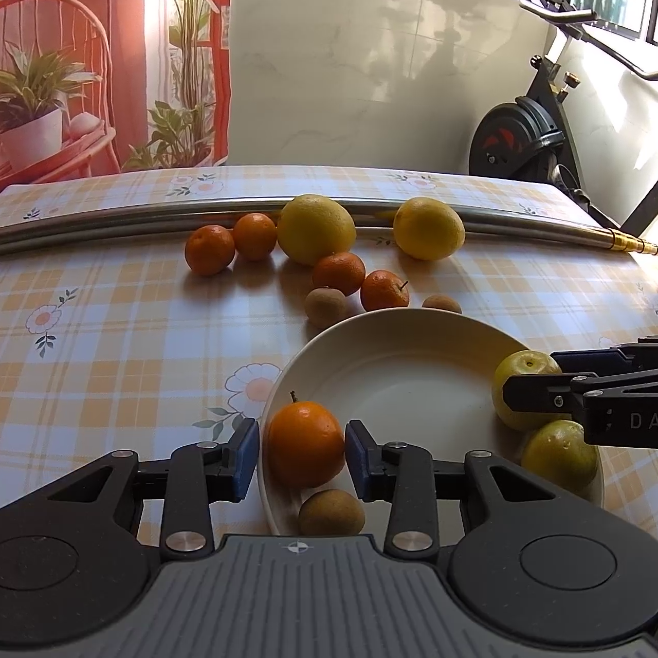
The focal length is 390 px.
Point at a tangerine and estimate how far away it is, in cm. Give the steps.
Pixel: (209, 248)
Opposite edges: (186, 261), (232, 238)
Apparent span = sqrt((232 - 186)^2 + (261 - 238)^2) = 51 px
True span ≈ 3.8 cm
Depth = focal length * true span / apparent span = 390 * 3.8 / 51 = 29.1 cm
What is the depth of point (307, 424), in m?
0.150
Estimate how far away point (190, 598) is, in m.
0.046
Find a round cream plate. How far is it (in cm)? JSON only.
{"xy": [413, 373], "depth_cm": 23.1}
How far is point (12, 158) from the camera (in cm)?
47.0
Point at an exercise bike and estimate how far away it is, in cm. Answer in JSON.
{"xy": [524, 139], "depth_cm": 97.0}
